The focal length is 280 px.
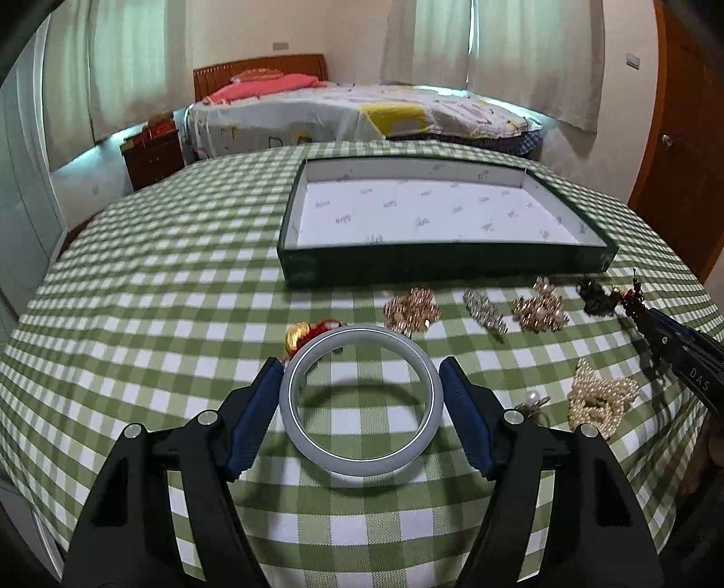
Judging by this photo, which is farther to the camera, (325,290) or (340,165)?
(340,165)

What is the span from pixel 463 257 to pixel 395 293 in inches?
2.23

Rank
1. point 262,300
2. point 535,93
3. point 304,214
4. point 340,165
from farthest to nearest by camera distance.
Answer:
point 535,93 > point 340,165 > point 304,214 > point 262,300

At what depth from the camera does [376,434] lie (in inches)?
4.95

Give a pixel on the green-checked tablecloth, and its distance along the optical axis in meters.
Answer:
[181,294], 0.194 meters

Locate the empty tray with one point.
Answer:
(430, 265)

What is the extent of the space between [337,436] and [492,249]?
0.531 ft

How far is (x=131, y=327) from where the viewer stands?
6.54 inches

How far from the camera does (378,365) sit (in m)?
0.156

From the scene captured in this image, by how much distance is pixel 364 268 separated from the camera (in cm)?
19.4

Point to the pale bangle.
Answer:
[361, 446]

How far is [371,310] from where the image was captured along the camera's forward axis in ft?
0.611

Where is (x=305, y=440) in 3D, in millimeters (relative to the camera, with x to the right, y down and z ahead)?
(-22, 57, 94)

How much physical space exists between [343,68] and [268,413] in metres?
3.009

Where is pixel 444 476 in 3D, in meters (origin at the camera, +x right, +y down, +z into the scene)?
(0.038, 0.086, 0.105)

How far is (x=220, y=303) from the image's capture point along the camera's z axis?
18.9 cm

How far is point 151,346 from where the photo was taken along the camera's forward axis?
0.156m

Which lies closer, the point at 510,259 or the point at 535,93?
the point at 510,259

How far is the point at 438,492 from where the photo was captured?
0.323 ft

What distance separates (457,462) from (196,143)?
220.4 centimetres
